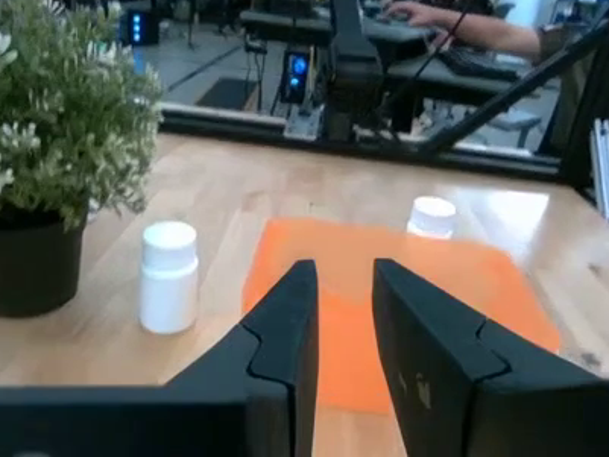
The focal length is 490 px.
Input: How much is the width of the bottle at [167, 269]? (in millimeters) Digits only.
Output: 37
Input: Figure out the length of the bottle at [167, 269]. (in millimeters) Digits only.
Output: 78
